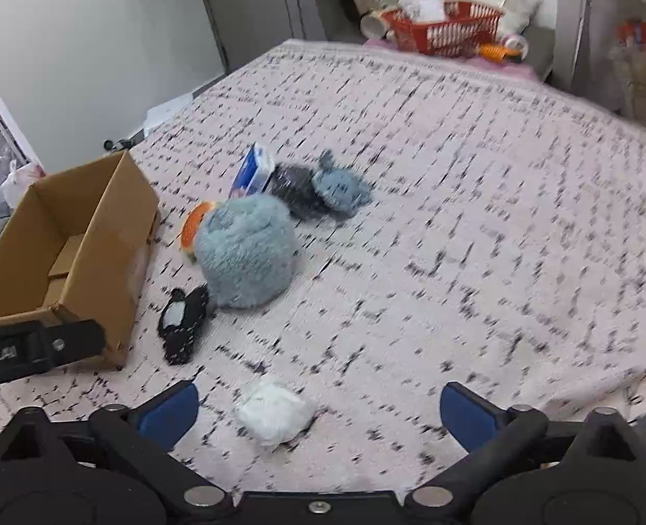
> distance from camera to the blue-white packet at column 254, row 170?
34cm
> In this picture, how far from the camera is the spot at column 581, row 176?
34cm
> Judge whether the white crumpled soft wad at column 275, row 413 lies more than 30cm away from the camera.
nope
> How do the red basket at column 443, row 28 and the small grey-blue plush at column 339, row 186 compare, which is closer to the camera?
the small grey-blue plush
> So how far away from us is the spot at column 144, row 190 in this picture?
37cm
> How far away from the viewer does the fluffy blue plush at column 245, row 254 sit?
27cm
